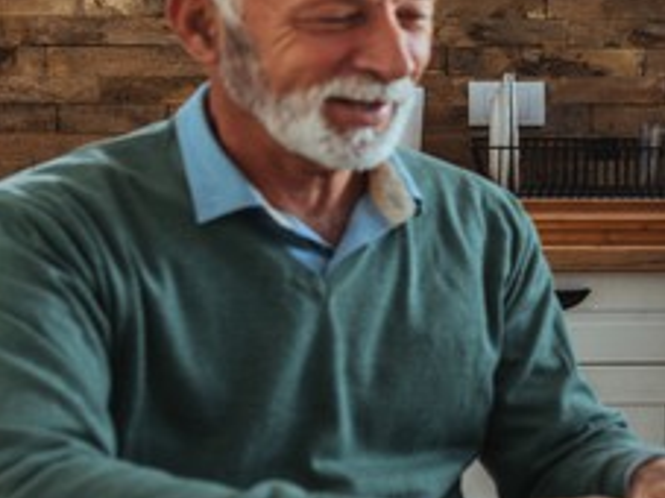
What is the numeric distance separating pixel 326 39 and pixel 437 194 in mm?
197

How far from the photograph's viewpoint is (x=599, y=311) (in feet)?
9.69

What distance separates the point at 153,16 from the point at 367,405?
188 cm

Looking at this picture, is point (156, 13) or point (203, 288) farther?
point (156, 13)

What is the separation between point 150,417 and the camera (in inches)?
65.4

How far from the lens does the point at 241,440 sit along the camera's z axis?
167 centimetres

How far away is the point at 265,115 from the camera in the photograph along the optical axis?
1.71 m

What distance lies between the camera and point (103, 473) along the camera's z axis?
143 cm

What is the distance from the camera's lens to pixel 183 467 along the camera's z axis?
5.48 ft

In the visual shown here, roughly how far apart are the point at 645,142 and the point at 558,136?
0.51 feet

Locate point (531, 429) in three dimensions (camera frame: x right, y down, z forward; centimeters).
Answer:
(17, 15, 175)

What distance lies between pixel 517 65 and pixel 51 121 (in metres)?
0.77

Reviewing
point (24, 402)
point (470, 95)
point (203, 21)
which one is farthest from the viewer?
point (470, 95)

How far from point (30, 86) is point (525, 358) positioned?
1.89 metres

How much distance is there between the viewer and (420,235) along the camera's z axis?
1771 mm

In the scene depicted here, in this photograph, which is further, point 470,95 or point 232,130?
point 470,95

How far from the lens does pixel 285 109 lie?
1.69 meters

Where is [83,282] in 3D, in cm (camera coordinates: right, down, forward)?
(-18, 2, 161)

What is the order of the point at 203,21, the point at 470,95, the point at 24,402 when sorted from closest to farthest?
the point at 24,402 < the point at 203,21 < the point at 470,95

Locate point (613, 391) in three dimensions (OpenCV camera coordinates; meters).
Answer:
(0.40, 0.20, 2.96)

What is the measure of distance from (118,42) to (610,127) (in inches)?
32.3

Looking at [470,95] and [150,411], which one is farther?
[470,95]

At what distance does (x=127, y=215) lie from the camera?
5.46 feet
